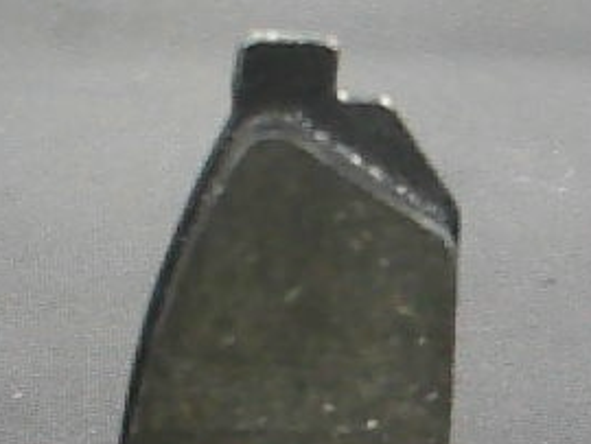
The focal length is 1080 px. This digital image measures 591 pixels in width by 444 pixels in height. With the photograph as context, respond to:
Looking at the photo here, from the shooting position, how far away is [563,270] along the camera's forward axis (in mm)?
534

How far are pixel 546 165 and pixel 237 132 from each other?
0.521 m

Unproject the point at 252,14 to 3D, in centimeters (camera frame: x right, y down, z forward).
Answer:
(-3.1, -14.9, 78.8)

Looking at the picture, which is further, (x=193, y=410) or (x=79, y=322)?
(x=79, y=322)

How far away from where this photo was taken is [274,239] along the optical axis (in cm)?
11.5

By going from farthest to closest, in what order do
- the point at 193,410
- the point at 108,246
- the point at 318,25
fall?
the point at 318,25 → the point at 108,246 → the point at 193,410

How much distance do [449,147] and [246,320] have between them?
1.726 feet

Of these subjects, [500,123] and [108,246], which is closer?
[108,246]

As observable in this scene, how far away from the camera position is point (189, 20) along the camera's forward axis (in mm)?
784

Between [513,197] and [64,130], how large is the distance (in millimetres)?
269

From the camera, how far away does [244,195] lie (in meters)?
0.114

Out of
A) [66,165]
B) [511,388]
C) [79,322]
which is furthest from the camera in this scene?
[66,165]

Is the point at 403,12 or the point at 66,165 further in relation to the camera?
the point at 403,12

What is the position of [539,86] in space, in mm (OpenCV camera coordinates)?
(152, -84, 690)

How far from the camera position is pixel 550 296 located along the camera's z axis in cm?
51.6

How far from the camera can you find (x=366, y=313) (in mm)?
116

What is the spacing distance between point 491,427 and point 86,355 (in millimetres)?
182

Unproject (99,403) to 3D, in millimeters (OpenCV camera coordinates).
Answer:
(-85, 79, 461)

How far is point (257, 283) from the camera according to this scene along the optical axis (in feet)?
0.377

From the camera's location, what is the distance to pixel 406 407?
118mm

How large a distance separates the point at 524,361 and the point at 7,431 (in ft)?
0.741

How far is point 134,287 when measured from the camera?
528 millimetres
